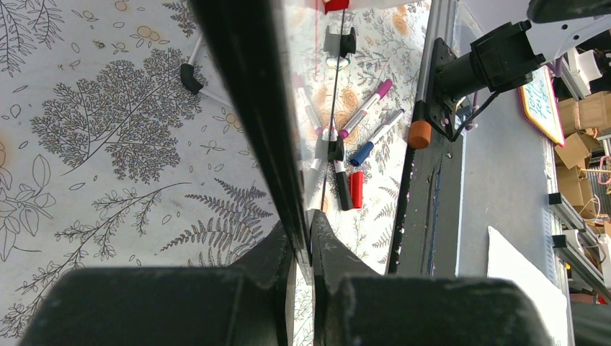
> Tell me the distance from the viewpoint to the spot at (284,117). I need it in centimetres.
5.1
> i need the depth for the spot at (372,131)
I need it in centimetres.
39.6
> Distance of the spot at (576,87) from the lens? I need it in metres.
1.191
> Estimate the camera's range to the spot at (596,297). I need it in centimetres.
77.5
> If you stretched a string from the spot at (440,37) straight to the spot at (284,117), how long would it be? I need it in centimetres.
61.5
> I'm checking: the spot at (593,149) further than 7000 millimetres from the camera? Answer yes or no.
no
